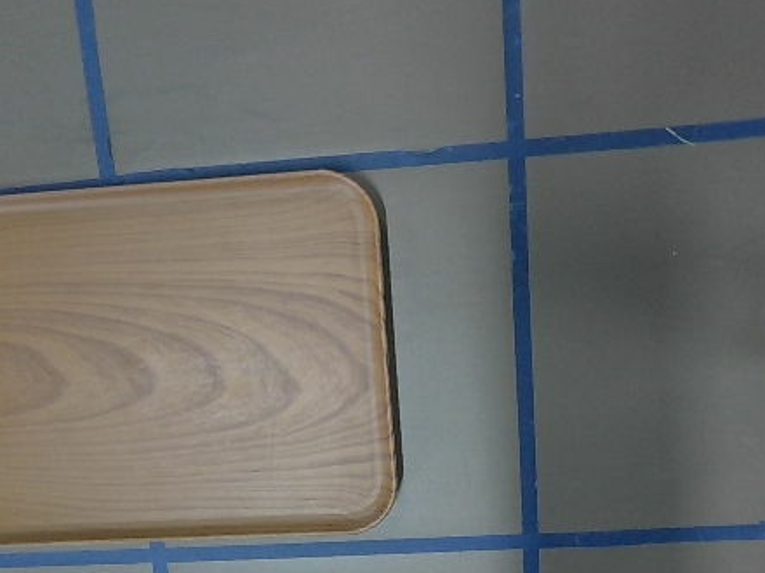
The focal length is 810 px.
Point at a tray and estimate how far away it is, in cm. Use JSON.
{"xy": [138, 360], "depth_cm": 50.9}
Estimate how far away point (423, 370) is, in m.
0.50
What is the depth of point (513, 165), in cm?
46.7
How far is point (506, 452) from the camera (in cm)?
50.2
